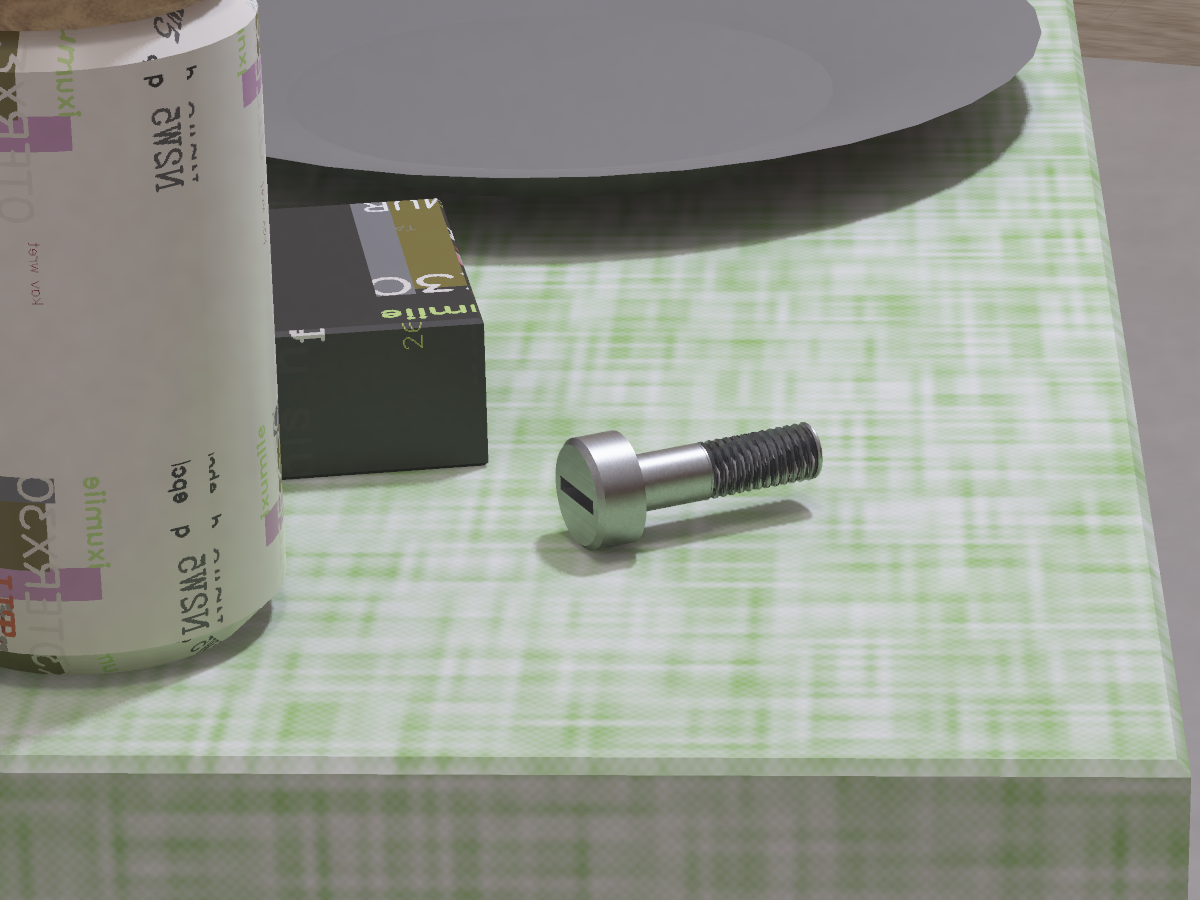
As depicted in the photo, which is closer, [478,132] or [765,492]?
[765,492]

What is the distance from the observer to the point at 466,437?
79.4cm

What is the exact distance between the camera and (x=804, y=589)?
2.438 feet

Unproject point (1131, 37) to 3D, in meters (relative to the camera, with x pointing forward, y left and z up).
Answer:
(3.832, -0.443, 0.344)

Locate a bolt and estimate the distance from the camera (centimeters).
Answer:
[643,483], 75.2 centimeters

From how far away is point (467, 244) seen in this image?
35.76 inches

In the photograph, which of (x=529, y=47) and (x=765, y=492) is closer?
(x=765, y=492)

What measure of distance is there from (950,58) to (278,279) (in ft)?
0.719

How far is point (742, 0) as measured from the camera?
1040 millimetres

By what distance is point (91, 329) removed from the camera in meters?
0.691

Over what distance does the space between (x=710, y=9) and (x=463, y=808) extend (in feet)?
1.271

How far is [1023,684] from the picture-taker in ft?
2.319

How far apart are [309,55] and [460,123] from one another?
6.1 centimetres

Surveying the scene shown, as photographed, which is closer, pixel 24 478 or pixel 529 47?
pixel 24 478

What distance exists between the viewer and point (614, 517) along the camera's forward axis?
2.464 ft

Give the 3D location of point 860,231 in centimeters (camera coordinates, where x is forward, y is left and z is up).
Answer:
(91.1, -5.2, 4.3)

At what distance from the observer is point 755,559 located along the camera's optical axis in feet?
2.478

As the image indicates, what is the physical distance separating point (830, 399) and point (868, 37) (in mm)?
202
